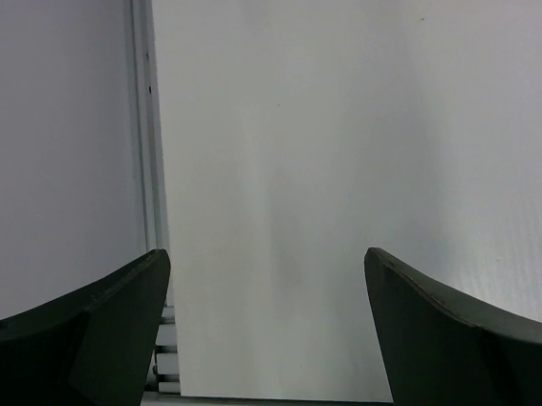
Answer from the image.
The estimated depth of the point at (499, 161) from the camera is 0.27 metres.
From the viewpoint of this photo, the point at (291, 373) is 0.32 metres away.
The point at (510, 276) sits 0.26 metres from the camera.
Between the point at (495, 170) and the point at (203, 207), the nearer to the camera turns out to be the point at (495, 170).
